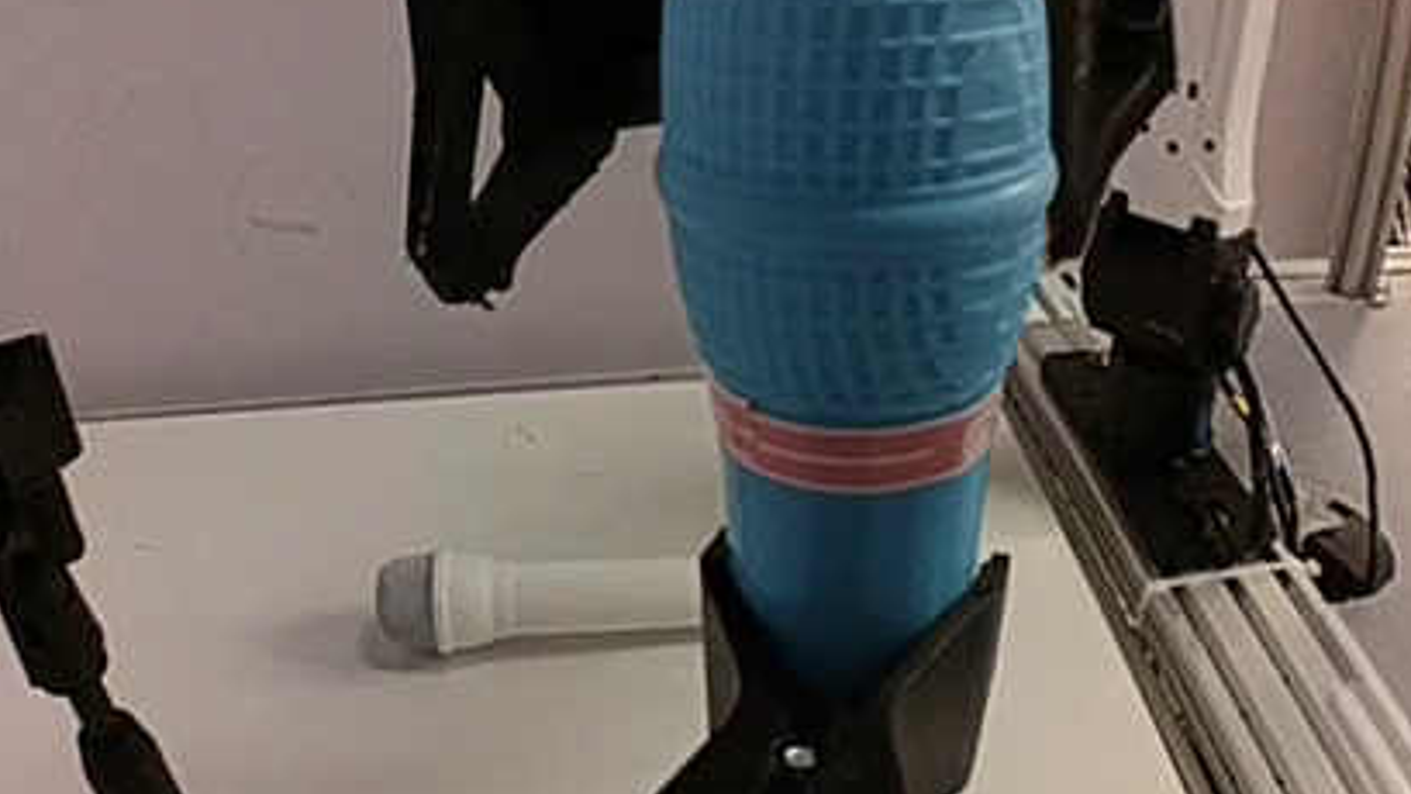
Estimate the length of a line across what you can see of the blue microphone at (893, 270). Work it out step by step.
Real span ~ 3.8 cm
Edges: (681, 270), (1036, 270)
Span in pixels = 1036 - 681 = 355 px
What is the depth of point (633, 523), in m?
0.62
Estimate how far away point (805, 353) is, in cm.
12.2
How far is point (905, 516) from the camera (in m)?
0.13
